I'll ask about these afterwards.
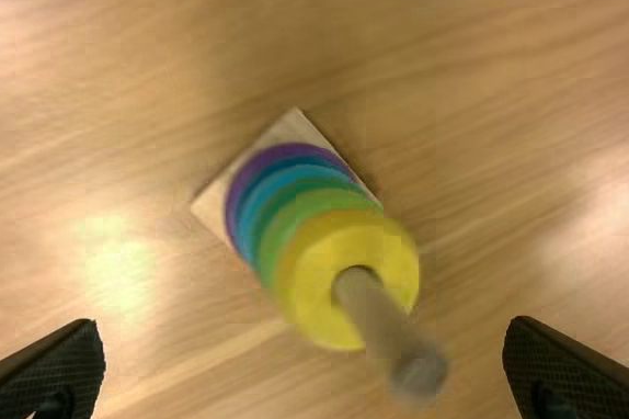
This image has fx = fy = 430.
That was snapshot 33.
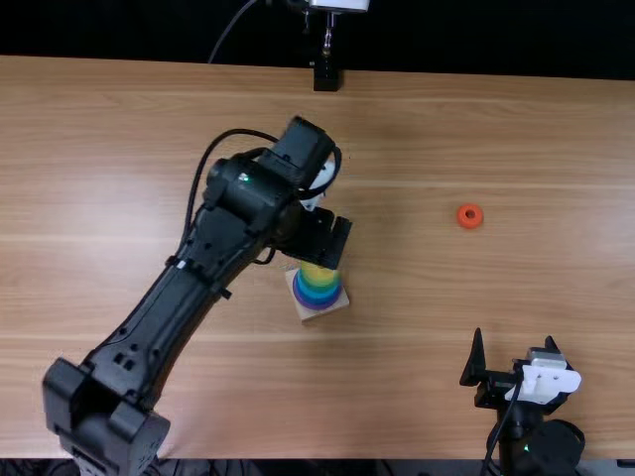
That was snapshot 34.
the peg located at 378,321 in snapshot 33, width 1.3 cm
